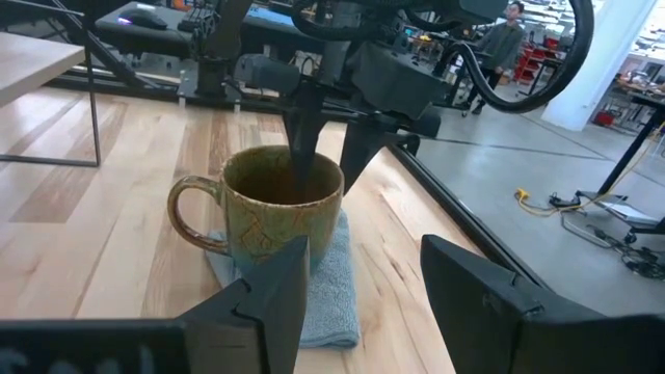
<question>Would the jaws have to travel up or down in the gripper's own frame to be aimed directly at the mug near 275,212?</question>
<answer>It's down.</answer>
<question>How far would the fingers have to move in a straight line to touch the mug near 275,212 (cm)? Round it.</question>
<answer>The gap is 14 centimeters.</answer>
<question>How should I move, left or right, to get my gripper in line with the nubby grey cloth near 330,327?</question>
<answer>Looks like left.</answer>
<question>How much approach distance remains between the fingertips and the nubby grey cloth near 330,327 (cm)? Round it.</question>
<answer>Around 12 centimeters to go.</answer>
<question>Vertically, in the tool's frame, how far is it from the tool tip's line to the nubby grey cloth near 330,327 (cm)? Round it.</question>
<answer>Shift 15 centimeters down to line up.</answer>
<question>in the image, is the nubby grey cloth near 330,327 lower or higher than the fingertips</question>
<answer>In the image, the nubby grey cloth near 330,327 appears lower than the fingertips.</answer>
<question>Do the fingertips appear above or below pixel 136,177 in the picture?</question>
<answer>The fingertips appear below pixel 136,177 in the picture.</answer>
